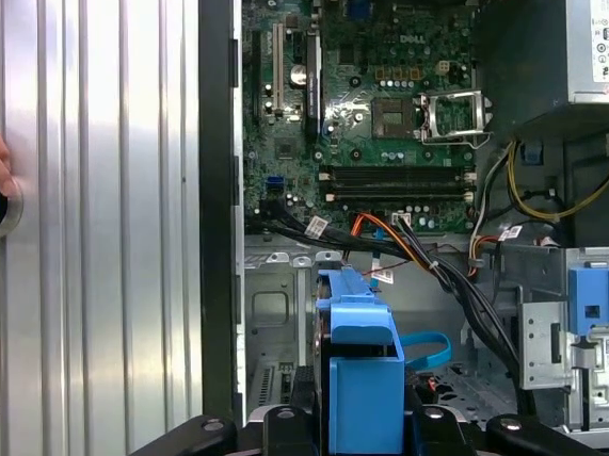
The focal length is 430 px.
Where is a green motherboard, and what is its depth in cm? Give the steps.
Location: (338, 165)
Edge pixels: (351, 221), (363, 10)
Span in pixels = √((363 - 351)² + (221 - 10)²) = 211 px
Real span ≈ 21.7 cm
Depth = focal length × real span / span in pixels = 430 × 21.7 / 211 = 44.2 cm
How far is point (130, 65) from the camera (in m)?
0.434
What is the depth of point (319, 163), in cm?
42.9
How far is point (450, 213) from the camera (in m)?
0.440
